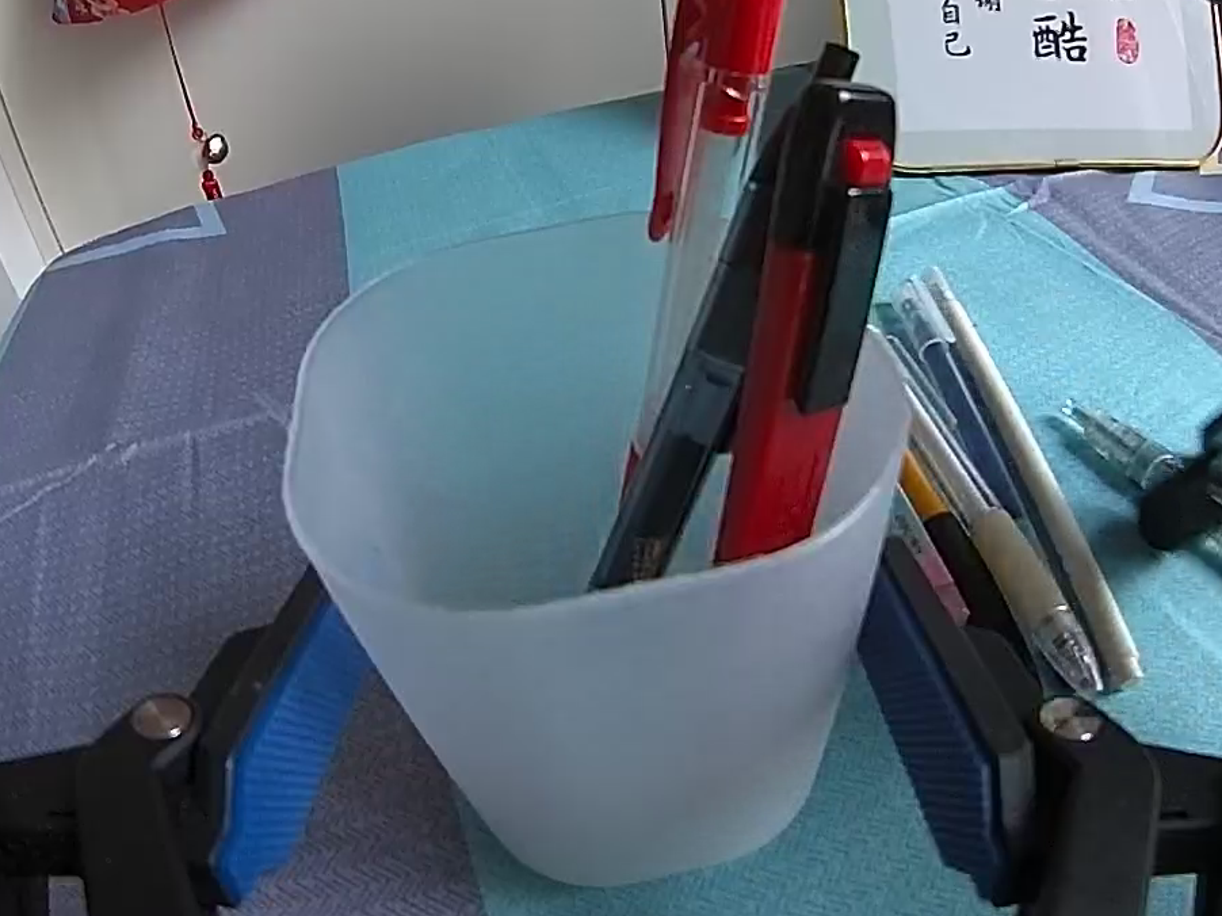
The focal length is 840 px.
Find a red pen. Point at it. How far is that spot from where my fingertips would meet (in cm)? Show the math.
Where the fingertips would meet: at (624, 556), depth ≈ 13.1 cm
Red pen: at (835, 172), depth ≈ 8.4 cm
Ahead = object depth - fingertip depth = 8.4 - 13.1 = -4.7 cm
Right of the fingertips ≈ 2.2 cm
Down from the fingertips ≈ -5.2 cm
Total distance = sqrt(ahead^2 + right^2 + down^2) = sqrt((-4.7)^2 + 2.2^2 + (-5.2)^2) = 7.3 cm
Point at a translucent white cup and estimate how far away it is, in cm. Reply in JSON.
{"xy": [623, 735], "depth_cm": 8.5}
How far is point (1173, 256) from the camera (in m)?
0.26
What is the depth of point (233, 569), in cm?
19.2
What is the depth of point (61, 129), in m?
0.51
